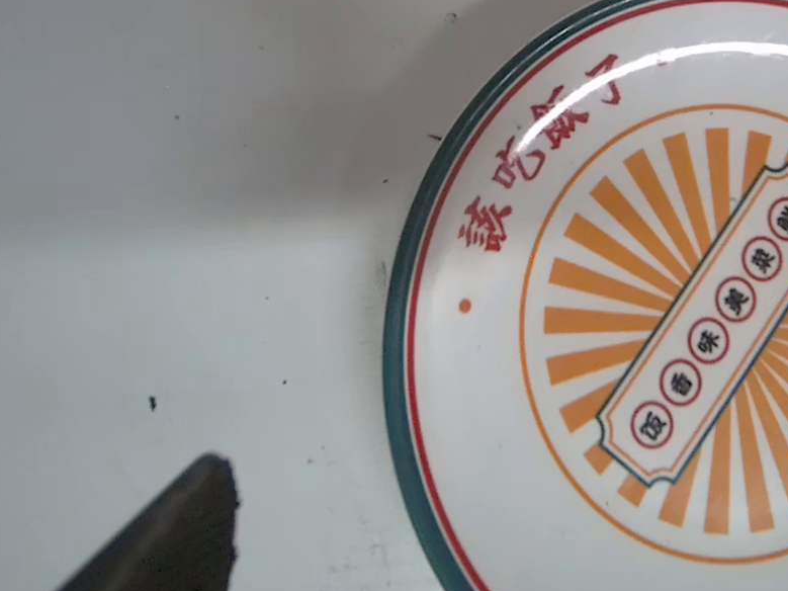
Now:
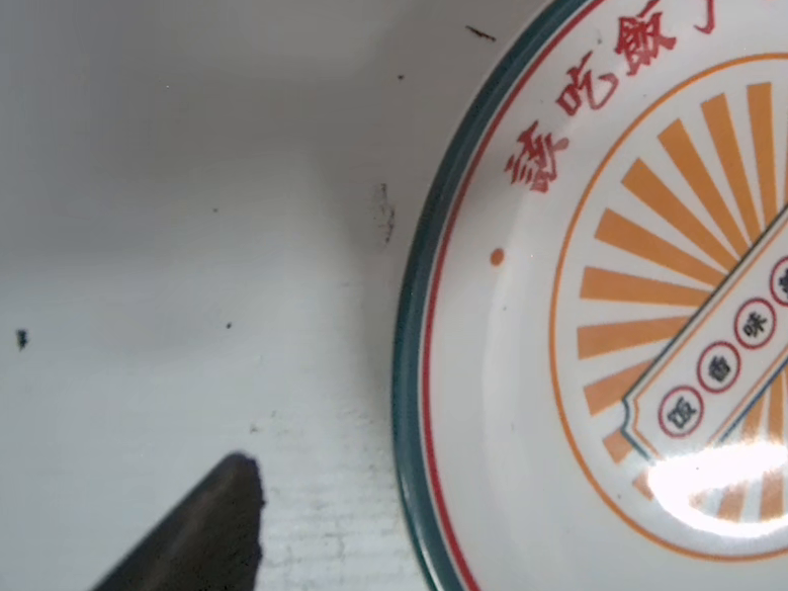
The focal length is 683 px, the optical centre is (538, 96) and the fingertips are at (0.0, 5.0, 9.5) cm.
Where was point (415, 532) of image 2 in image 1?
[422, 540]
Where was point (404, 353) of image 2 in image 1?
[392, 389]
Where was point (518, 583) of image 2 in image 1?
[526, 587]
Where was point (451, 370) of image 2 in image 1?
[437, 402]
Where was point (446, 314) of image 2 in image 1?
[426, 355]
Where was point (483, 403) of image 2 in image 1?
[470, 428]
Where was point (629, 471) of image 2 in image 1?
[613, 480]
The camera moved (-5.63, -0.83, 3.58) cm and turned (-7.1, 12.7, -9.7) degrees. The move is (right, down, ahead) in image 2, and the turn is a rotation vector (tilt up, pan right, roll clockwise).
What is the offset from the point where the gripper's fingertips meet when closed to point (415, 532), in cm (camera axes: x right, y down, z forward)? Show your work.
Match in image 1: (422, 540)
Lens distortion: small
Corrected for the turn = (422, 540) rotated by (7.1, -12.7, 9.7) degrees = (203, 418)
Shift in x = 203 - 415 = -212 px
Pixels from centre = 203 - 538 = -335 px
Depth = (focal length * move right - pixels from centre * move ahead) / shift = (683 * (-5.63) - (-335) * 3.58) / (-212) = (-3845.29 - (-1199.3)) / (-212) = -2645.99 / (-212) = 12.5 cm
Right of the camera: about -2.3 cm
Down from the camera: about 7.5 cm
Offset = (right, down, depth) - fingertips = (-2.3, 7.5, 12.5) - (0.0, 5.0, 9.5) = (-2.3, 2.5, 3.0) cm
Would closing now pinch that exact spot? no
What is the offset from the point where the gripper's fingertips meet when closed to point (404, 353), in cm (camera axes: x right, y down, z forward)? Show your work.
Match in image 1: (392, 389)
Lens distortion: small
Corrected for the turn = (392, 389) rotated by (7.1, -12.7, 9.7) degrees = (190, 271)
Shift in x = 190 - 404 = -214 px
Pixels from centre = 190 - 538 = -348 px
Depth = (focal length * move right - pixels from centre * move ahead) / shift = (683 * (-5.63) - (-348) * 3.58) / (-214) = (-3845.29 - (-1245.84)) / (-214) = -2599.45 / (-214) = 12.1 cm
Right of the camera: about -2.4 cm
Down from the camera: about 4.3 cm
Offset = (right, down, depth) - fingertips = (-2.4, 4.3, 12.1) - (0.0, 5.0, 9.5) = (-2.4, -0.7, 2.6) cm
Would closing now pinch that exact spot? no
